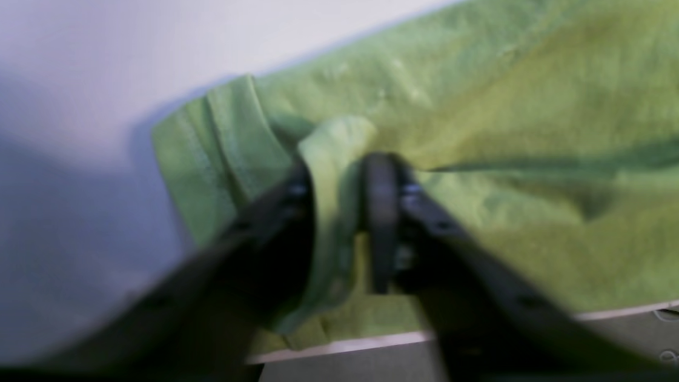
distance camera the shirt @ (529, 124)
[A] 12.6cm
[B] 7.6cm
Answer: A
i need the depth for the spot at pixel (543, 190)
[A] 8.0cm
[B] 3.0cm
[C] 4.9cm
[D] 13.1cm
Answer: D
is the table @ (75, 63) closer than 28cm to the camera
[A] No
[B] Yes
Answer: B
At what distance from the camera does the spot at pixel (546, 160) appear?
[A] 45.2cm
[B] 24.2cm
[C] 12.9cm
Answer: C
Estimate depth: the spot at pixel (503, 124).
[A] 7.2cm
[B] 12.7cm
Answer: B
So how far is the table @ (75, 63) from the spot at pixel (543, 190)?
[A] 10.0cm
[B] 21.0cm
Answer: B
